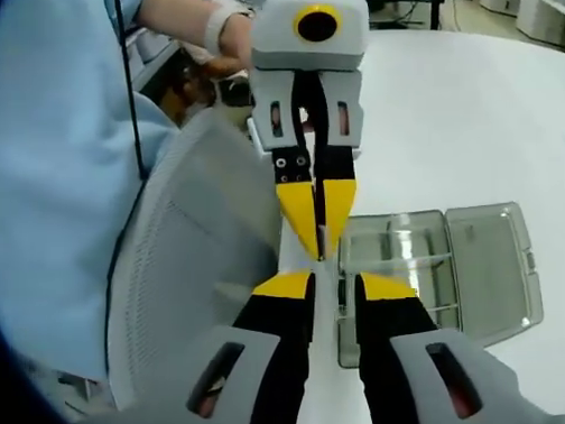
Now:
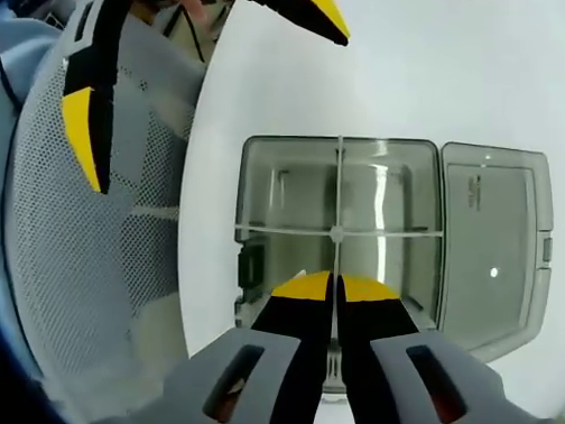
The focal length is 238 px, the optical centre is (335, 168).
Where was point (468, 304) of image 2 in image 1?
[480, 303]
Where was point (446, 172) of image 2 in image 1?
[450, 226]
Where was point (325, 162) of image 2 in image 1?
[379, 232]
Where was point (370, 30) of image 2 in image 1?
[395, 145]
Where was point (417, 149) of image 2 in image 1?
[432, 216]
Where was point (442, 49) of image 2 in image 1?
[442, 150]
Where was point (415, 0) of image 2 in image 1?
[421, 114]
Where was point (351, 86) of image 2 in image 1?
[388, 185]
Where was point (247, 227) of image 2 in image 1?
[342, 267]
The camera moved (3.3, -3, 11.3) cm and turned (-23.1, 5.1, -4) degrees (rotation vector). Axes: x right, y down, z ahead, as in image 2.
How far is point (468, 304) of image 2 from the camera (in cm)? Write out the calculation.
In image 1: (480, 303)
Lens distortion: too large to triangulate
Depth by eye ≈ 12.6 cm
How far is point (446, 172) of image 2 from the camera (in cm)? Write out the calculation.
In image 1: (450, 226)
Lens distortion: too large to triangulate
Depth by eye ≈ 14.3 cm
